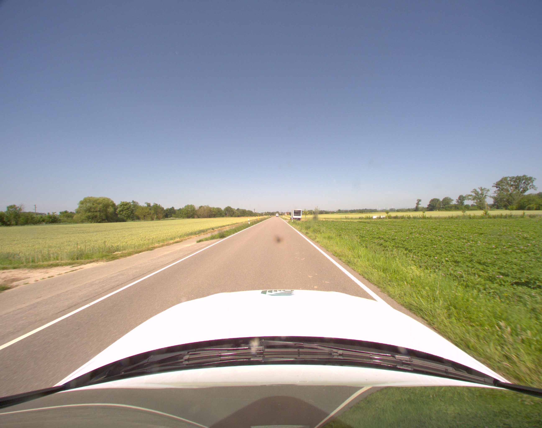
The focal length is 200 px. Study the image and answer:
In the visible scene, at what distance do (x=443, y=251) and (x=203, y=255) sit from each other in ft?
31.7

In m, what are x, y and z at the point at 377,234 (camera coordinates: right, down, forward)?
(7.27, 1.50, 14.36)

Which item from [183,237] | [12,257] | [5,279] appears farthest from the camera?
[183,237]

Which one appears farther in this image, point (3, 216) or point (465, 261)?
point (3, 216)

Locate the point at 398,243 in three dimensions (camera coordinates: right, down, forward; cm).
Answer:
(655, 163, 1073)

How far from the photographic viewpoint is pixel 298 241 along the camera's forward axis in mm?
11228

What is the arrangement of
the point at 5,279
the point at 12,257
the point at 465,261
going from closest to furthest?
the point at 465,261 < the point at 5,279 < the point at 12,257

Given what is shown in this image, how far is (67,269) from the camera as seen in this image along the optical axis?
8259 millimetres

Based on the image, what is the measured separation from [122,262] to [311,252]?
27.0ft

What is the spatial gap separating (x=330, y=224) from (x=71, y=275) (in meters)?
25.2

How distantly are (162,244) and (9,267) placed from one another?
257 inches

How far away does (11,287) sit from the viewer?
6011 millimetres

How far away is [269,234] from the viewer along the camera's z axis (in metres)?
15.3

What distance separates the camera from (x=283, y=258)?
685 centimetres

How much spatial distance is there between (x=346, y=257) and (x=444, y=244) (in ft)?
21.0

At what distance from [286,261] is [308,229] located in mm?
10910

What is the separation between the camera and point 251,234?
15940mm

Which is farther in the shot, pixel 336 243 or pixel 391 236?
pixel 391 236

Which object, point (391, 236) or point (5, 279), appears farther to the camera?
point (391, 236)

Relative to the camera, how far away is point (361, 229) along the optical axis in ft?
60.0

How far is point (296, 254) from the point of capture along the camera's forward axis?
748cm

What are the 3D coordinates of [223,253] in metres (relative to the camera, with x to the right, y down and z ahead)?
(-2.07, 1.63, 8.25)

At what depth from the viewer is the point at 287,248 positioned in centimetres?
889
